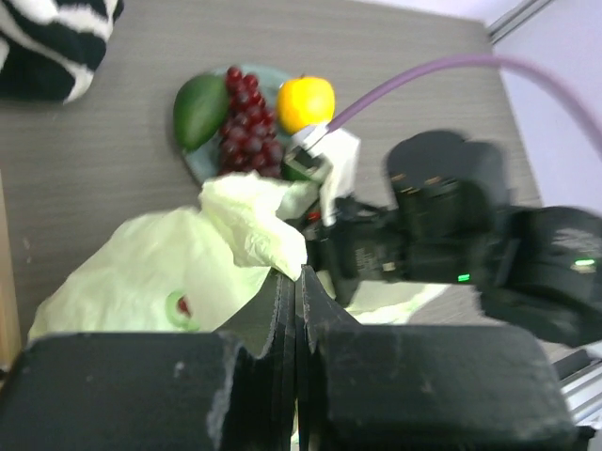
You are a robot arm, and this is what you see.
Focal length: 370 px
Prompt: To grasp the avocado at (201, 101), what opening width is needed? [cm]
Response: I'd say 6.0cm.

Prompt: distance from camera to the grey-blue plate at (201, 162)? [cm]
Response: 45.0cm, roughly.

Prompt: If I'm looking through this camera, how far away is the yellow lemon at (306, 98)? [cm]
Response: I'd estimate 45.8cm.

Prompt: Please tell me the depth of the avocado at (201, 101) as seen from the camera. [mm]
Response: Somewhere near 407mm.

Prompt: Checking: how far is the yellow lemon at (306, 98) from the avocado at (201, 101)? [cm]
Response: Straight line: 12.9cm.

